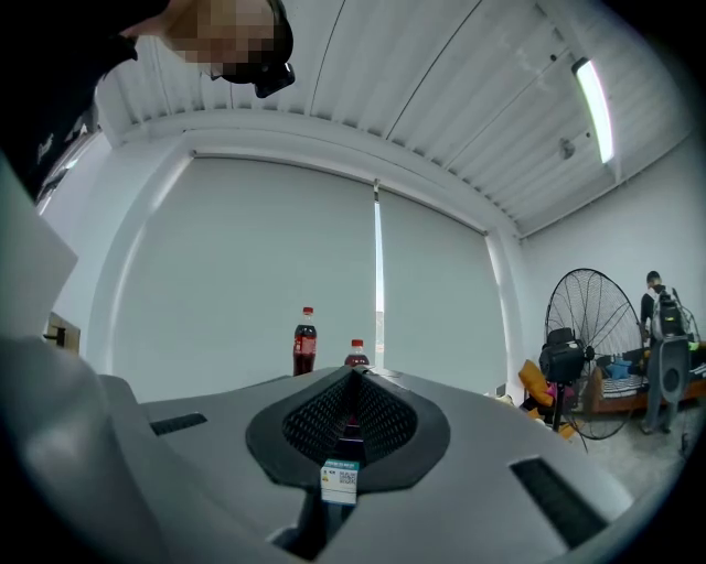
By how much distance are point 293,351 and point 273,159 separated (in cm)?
150.5

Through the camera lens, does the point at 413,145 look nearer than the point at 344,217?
No

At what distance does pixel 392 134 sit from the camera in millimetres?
1205

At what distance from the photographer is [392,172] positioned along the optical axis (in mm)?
1347

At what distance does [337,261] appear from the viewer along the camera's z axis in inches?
41.50

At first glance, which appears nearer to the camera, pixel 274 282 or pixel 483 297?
pixel 274 282

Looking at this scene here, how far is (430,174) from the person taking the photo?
56.51 inches

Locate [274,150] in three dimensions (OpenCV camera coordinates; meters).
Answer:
(-0.668, -1.104, 1.060)

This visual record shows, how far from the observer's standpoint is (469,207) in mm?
1667

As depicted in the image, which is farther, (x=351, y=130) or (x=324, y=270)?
(x=351, y=130)

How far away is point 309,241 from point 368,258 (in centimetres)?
41.9

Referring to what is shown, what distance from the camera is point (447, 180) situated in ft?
4.936

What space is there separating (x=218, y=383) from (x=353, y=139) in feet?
6.447

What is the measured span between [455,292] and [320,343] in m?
1.228

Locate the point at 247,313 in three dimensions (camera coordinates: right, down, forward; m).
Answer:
(-0.571, 0.153, 0.783)

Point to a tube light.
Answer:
[591, 95]

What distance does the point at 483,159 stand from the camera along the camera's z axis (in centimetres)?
127.5

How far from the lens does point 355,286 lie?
3.442 feet
